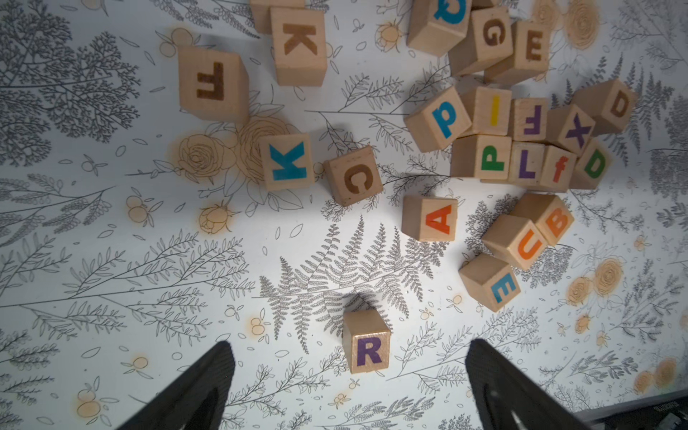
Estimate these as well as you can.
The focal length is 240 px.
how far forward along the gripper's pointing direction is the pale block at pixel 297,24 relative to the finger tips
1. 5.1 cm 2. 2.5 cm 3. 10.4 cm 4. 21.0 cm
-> 3.
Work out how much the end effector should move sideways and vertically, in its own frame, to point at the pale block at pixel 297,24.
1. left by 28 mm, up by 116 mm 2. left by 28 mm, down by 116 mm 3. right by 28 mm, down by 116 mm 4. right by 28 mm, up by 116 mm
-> 1.
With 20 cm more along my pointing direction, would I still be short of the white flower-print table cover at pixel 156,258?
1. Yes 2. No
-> 2.
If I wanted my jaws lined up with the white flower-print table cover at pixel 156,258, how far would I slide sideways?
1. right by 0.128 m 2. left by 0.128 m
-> 2.
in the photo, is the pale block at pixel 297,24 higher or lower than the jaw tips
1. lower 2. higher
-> 2.
